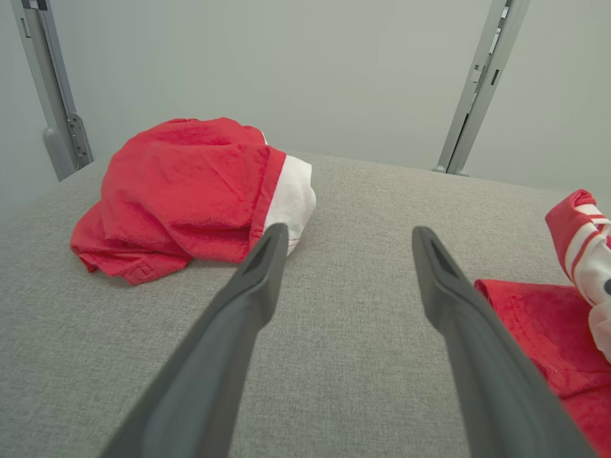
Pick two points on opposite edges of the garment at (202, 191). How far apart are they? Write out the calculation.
Actual size ≈ 19.6 cm
Opposite edges: (82, 217), (310, 169)
Apparent size = √((310 − 82)² + (217 − 169)²) = 233 px
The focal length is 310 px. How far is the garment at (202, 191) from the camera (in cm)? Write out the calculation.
Distance from the camera = focal length × actual size ÷ apparent size = 310 × 19.6 ÷ 233 = 26.1 cm
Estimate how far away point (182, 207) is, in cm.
23.1
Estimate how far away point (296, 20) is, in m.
0.67
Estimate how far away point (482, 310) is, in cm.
7.3
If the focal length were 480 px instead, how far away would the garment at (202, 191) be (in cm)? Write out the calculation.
Distance from the camera = focal length × actual size ÷ apparent size = 480 × 19.6 ÷ 233 = 40.4 cm
